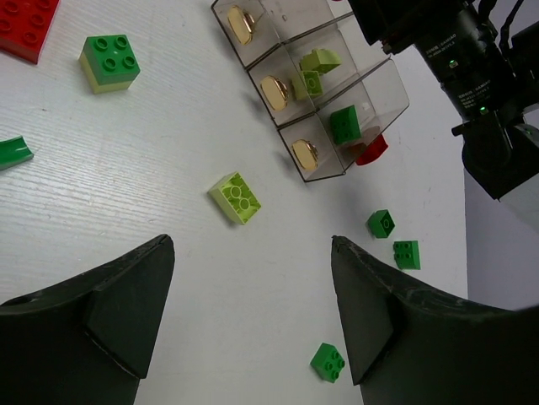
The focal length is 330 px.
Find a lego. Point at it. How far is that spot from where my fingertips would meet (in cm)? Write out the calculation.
Where the fingertips would meet: pixel (251, 243), depth ≈ 14.9 cm
Lego: pixel (231, 193), depth ≈ 33.5 cm
Ahead = object depth - fingertip depth = 33.5 - 14.9 = 18.6 cm
Right of the fingertips ≈ -2.7 cm
Down from the fingertips ≈ -2.9 cm
Straight-line distance = √(ahead² + right² + down²) = √(18.6² + (-2.7)² + (-2.9)²) = 19.0 cm
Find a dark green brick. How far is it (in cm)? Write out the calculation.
Pixel: (109, 54)
Edges: (91, 67), (131, 50)
Size in the image = √((131 - 91)² + (67 - 50)²) = 43 px
True size ≈ 3.5 cm
Distance from the camera = focal length · true size / size in the image = 330 · 3.5 / 43 = 26.9 cm
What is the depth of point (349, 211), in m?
0.484
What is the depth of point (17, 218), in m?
0.243
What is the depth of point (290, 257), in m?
0.404
